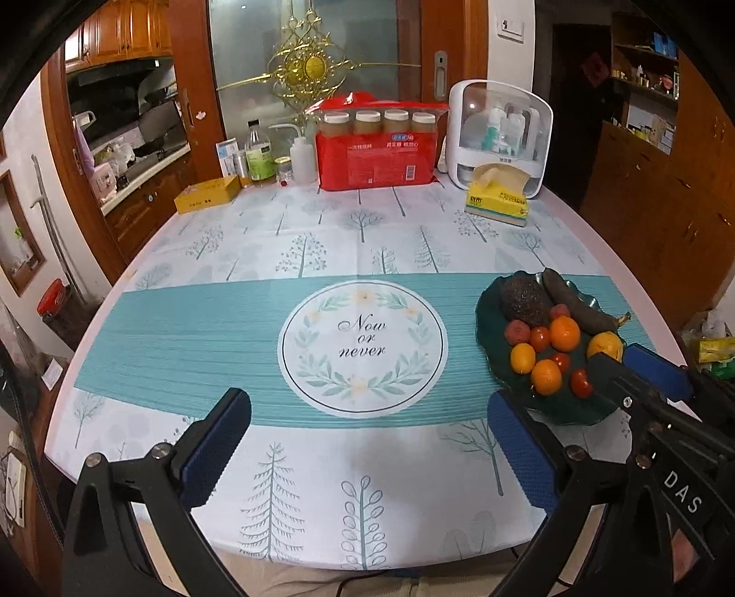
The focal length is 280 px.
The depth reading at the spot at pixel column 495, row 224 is fifty-two centimetres.
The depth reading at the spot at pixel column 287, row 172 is sixty-nine centimetres.
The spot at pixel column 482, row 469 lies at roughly twenty-two centimetres from the camera.
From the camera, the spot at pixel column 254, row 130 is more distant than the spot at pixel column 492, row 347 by thirty centimetres.
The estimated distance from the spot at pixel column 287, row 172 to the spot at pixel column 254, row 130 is sixteen centimetres.
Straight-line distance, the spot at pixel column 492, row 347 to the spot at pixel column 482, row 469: fourteen centimetres.
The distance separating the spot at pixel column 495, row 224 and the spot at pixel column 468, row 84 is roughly thirty-five centimetres.
